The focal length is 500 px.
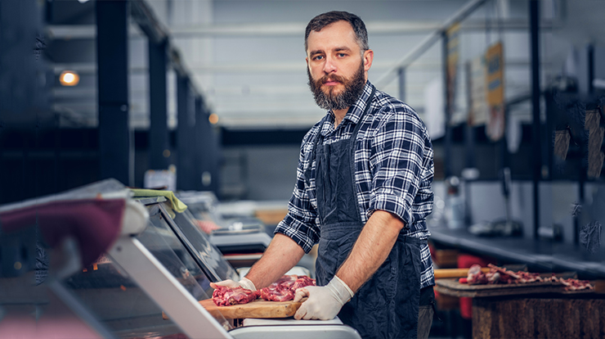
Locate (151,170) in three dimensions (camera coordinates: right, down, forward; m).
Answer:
(-1.48, 0.01, 4.94)

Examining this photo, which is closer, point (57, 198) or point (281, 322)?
point (57, 198)

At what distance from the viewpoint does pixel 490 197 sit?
5027 millimetres

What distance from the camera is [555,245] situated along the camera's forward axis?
340 cm

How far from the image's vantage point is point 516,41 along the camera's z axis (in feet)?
27.6

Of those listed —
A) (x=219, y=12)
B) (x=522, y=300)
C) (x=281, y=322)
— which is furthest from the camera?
(x=219, y=12)

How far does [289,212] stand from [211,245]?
0.53 m

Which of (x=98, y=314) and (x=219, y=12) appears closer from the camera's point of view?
(x=98, y=314)

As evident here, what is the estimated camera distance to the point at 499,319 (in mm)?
2420

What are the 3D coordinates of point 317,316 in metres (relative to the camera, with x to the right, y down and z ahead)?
(0.04, 0.42, 1.45)

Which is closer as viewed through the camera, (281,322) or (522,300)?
(281,322)

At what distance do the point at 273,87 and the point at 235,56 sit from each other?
0.93m

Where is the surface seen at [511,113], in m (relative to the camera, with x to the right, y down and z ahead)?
(5.58, -1.49, 13.45)

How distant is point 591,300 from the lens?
7.61ft

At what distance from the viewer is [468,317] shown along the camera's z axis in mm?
3996

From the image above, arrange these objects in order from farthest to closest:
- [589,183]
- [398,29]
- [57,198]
[398,29]
[589,183]
[57,198]

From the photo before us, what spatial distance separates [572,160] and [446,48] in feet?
10.7

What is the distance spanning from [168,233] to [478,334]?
1586 millimetres

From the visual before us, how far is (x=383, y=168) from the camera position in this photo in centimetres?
160

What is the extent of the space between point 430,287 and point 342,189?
0.46 metres

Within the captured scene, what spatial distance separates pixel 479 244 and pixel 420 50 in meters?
3.64

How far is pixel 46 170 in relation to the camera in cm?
164

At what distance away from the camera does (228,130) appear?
1548cm
